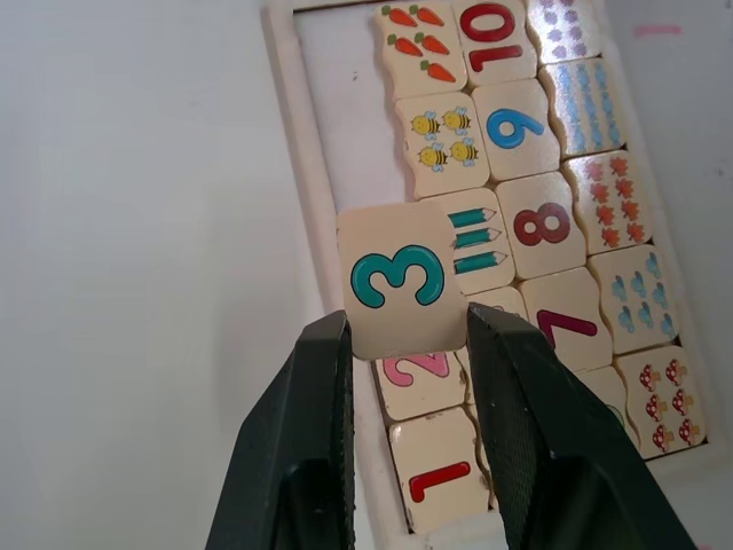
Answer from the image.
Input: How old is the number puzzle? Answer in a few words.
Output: Can't tell from the photo
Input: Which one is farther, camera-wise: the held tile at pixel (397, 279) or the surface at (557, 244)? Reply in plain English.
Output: The surface at (557, 244), it's more distant.
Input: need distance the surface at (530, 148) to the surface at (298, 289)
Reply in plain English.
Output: Roughly 0.097 meters in a straight line.
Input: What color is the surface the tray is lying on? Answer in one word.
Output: White
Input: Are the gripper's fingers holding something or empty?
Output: Holding a tile
